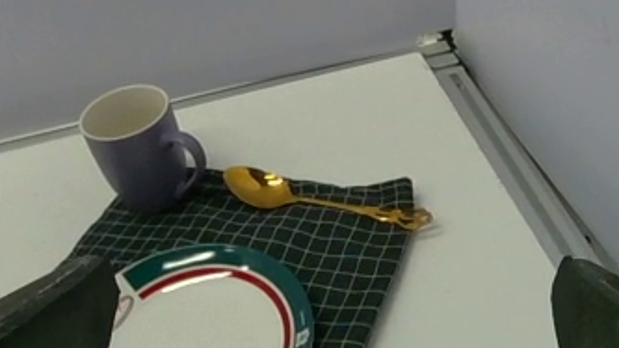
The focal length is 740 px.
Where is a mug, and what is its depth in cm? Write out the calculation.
Position in the image: (134, 138)
Endpoints: (107, 93), (179, 200)
Size in the image = √((179 − 107)² + (200 − 93)²) = 129 px
Real size ≈ 11.8 cm
Depth = focal length × real size / size in the image = 740 × 11.8 / 129 = 67.7 cm
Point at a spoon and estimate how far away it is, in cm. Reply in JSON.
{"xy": [257, 188], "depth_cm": 67.4}
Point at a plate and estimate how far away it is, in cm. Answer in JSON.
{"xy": [212, 334], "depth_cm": 56.7}
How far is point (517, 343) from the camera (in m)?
0.529
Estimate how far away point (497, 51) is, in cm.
76.5
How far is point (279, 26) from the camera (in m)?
0.834
